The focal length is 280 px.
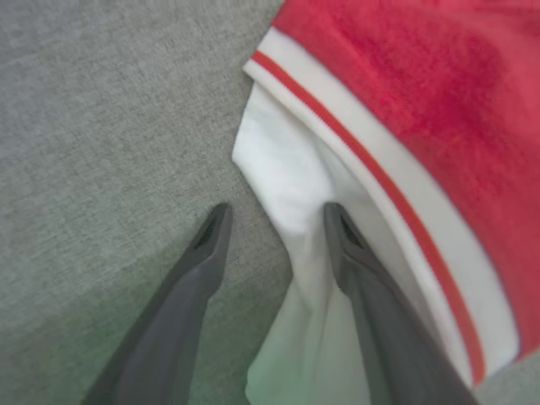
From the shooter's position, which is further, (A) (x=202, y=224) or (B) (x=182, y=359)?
(A) (x=202, y=224)

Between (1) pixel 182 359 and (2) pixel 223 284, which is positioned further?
(2) pixel 223 284

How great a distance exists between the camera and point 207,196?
9.1 cm

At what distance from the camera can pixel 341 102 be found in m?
0.089

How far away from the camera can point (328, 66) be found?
89 mm

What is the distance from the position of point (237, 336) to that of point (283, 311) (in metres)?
0.018

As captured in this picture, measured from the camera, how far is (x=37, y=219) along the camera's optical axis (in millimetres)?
80

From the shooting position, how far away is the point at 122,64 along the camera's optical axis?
0.271ft

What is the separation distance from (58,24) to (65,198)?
0.053 meters

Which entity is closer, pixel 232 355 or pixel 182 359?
pixel 182 359

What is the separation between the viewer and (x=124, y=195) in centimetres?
8.5

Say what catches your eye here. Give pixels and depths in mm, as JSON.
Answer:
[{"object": "white sleeve", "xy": [279, 168], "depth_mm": 95}]

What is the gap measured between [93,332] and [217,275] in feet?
0.149

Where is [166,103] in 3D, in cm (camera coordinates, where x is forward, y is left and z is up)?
(8.6, 3.3, 3.2)

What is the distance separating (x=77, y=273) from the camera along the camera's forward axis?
84 millimetres

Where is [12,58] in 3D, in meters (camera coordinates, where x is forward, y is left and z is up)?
(0.076, 0.077, 0.043)

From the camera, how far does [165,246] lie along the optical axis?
8.9cm

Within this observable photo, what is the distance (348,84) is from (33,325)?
0.411ft
